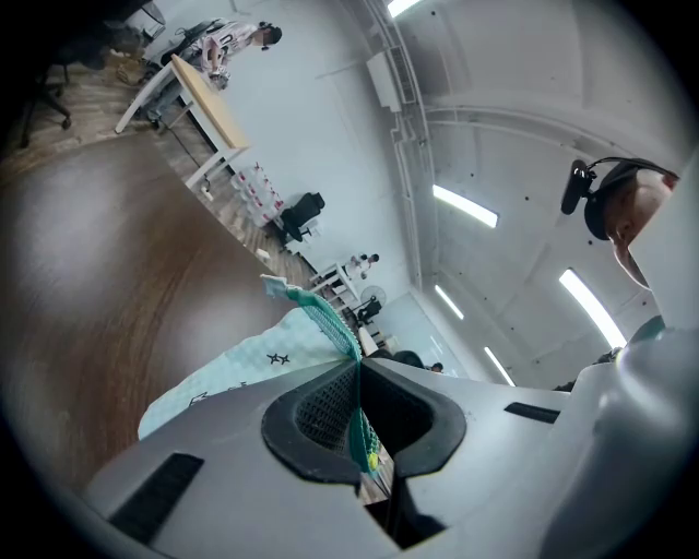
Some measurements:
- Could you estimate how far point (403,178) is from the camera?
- 2.96 metres
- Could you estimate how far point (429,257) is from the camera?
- 5.14 metres
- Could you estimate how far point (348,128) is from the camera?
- 2.35 metres
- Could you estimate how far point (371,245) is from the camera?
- 4.39 metres
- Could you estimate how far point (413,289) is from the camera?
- 6.12 metres
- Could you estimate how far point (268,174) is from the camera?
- 2.44 metres
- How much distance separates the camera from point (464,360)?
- 4.13 metres
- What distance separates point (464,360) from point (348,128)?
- 6.45 metres
